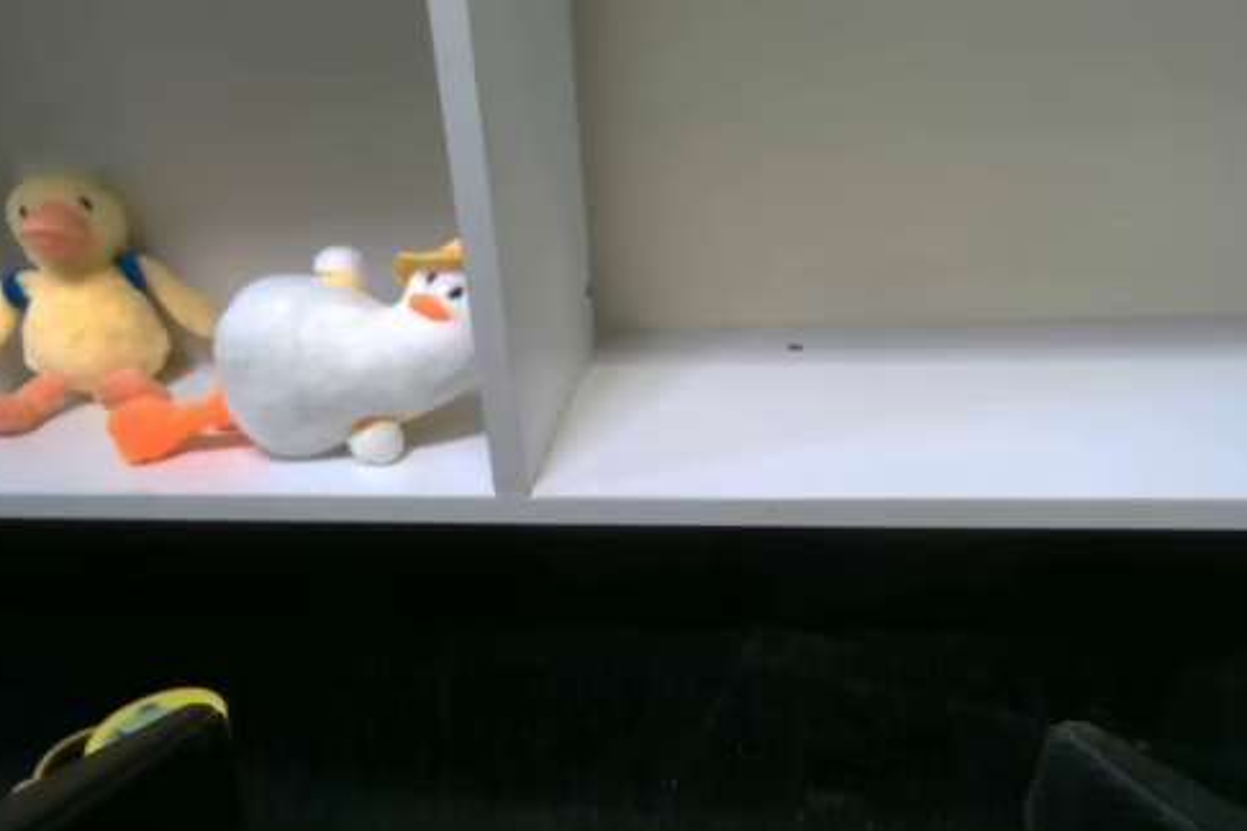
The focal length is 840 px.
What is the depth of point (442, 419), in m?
0.376
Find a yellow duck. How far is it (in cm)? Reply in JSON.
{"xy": [83, 298], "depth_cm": 41.0}
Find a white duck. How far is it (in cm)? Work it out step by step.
Location: (339, 362)
Edge pixels: (284, 278), (295, 455)
Size in the image = sqrt((295 - 284)**2 + (455 - 278)**2) = 177 px
Real size ~ 7.3 cm
Depth = focal length * real size / size in the image = 840 * 7.3 / 177 = 34.6 cm
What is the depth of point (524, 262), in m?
0.320
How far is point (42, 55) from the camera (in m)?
0.413
